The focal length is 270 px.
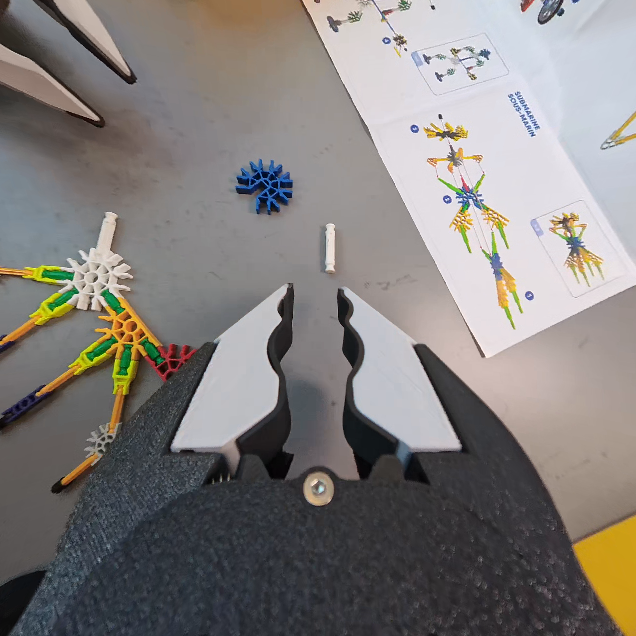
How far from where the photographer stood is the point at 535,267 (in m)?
0.194

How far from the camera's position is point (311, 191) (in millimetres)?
188

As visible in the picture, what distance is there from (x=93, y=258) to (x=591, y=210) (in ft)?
1.160

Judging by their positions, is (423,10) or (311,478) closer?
(311,478)

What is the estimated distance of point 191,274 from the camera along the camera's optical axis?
0.556 feet

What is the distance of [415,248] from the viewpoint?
0.617 ft

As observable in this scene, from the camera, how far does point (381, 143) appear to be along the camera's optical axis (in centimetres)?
20.0

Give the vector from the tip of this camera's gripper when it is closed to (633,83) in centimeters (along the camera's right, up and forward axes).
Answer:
(21.2, 14.3, 2.7)

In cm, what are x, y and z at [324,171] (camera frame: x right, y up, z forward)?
(0.5, 10.6, 19.2)

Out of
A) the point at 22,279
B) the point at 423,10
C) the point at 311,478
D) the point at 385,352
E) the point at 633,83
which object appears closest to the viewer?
the point at 311,478

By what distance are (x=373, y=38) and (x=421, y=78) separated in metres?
0.051

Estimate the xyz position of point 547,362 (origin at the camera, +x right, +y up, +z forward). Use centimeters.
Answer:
(15.6, -3.0, 18.2)

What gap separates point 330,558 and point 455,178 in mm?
237

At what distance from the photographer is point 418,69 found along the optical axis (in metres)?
0.216

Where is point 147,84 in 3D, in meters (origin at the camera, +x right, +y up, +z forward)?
(-0.121, 0.166, 0.190)

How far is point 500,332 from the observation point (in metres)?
0.183

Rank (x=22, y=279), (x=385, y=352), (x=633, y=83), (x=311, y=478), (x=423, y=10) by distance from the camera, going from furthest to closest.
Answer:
(x=423, y=10), (x=633, y=83), (x=22, y=279), (x=385, y=352), (x=311, y=478)

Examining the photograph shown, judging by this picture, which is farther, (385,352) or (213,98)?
(213,98)

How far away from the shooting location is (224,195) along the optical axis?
0.181 meters

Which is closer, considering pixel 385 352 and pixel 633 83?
pixel 385 352

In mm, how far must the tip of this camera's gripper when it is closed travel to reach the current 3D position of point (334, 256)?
38

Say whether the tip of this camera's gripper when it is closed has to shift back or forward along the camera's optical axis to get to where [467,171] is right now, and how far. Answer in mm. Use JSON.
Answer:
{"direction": "forward", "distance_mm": 51}

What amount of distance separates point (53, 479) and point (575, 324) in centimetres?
33.7

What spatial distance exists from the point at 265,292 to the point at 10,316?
0.146 m

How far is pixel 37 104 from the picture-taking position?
7.02 inches

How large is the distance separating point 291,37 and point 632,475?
395mm

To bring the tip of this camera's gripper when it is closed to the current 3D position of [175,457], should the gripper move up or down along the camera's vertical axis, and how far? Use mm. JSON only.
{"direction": "down", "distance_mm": 46}
